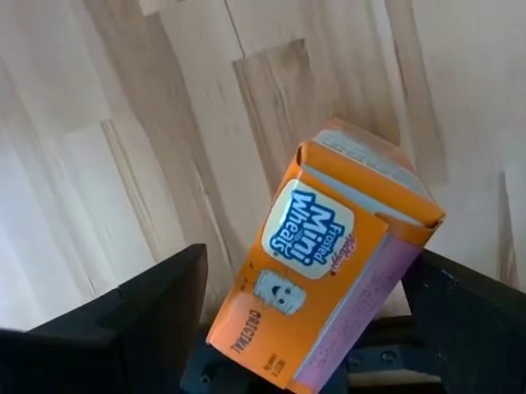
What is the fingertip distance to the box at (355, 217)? 1 in
